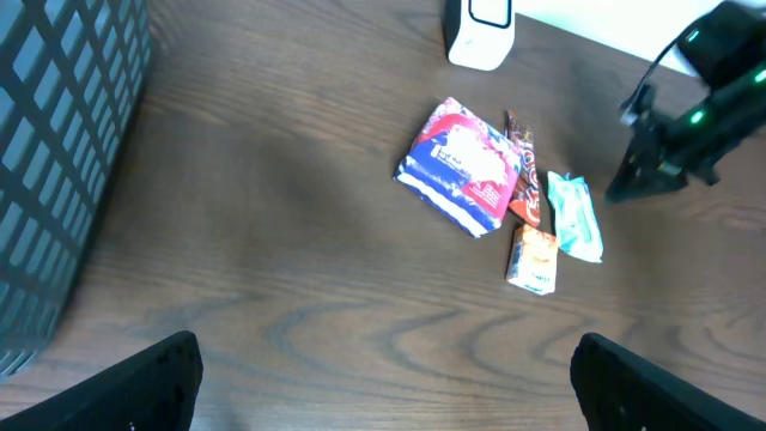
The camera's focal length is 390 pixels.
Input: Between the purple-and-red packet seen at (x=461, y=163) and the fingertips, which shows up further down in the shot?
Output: In the shot, the fingertips appear further down.
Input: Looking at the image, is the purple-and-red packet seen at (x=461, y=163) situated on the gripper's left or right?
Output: The side of the gripper that the purple-and-red packet seen at (x=461, y=163) is on is the right.
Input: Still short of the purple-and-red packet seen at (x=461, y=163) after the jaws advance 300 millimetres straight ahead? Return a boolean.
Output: True
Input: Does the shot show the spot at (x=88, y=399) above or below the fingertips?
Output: In the shot, the spot at (x=88, y=399) is below the fingertips.
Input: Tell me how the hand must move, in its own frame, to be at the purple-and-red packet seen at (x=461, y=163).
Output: In the gripper's frame, the offset from the fingertips to the purple-and-red packet seen at (x=461, y=163) is 91 millimetres to the right, 76 millimetres down and 374 millimetres forward.
